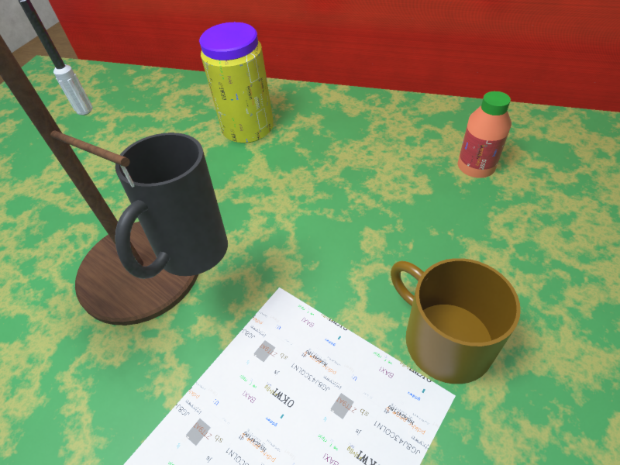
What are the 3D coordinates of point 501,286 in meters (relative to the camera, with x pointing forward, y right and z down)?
(0.388, 0.171, 0.048)

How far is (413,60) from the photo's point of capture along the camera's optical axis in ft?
2.55

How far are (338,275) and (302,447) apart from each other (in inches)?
7.22

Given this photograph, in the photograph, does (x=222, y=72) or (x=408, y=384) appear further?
(x=222, y=72)

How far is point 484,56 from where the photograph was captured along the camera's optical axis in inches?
29.06

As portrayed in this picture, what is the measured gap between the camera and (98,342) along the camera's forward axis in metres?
0.46

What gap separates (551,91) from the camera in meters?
0.75

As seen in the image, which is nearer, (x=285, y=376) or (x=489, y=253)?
(x=285, y=376)

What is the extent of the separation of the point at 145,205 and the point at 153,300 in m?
0.19

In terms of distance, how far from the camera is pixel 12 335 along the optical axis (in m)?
0.47

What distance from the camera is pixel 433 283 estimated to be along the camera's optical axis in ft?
1.38

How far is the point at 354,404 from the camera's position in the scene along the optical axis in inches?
15.90

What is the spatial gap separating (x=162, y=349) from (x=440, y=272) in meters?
0.29

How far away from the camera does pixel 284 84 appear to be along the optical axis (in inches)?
29.48

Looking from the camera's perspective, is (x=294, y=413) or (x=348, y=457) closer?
(x=348, y=457)

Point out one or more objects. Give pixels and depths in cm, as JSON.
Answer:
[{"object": "mug", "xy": [170, 207], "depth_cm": 32.4}, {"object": "screwdriver", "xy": [61, 69], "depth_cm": 42.6}, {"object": "jar", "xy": [237, 80], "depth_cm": 56.9}]

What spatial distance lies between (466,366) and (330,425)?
0.13m

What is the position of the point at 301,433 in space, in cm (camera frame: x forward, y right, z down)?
(39.1, -0.8, 18.0)
